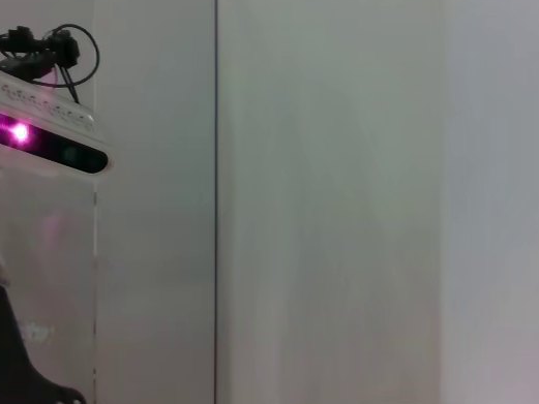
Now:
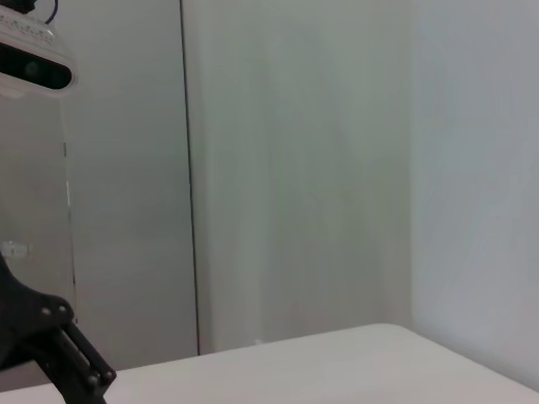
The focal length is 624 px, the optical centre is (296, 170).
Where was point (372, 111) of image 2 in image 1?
[402, 179]
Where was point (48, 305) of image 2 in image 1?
[63, 399]
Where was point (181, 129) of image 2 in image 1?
[210, 184]
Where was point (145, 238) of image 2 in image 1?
[168, 291]
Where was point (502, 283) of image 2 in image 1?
[533, 375]
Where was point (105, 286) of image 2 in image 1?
[125, 340]
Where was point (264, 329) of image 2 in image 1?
[283, 394]
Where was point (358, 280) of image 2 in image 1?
[382, 352]
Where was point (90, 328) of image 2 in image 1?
[108, 382]
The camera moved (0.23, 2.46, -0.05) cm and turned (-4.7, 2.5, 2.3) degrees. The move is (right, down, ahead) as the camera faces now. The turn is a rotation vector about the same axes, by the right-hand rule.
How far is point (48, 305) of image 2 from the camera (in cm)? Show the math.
Same point in image 1: (63, 399)
Lens distortion: small
Without the rotation = (63, 399) rotated by (4.7, -2.5, -2.3) degrees = (47, 355)
Disparity in y = 355 − 305 = 50 px
Pixels from centre = 355 − 170 = 185 px
Depth = (focal length × move down − pixels from centre × move ahead) / disparity = (624 × 2.46 − 185 × (-0.05)) / 50 = (1535.04 − (-9.25)) / 50 = 1544.29 / 50 = 30.9 cm
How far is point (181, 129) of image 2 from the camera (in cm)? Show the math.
Same point in image 1: (210, 184)
Lens distortion: small
Without the rotation = (210, 184) rotated by (4.7, -2.5, -2.3) degrees = (182, 137)
Disparity in y = 137 − 129 = 8 px, too small to triangulate
Depth by eye ≈ 195.8 cm
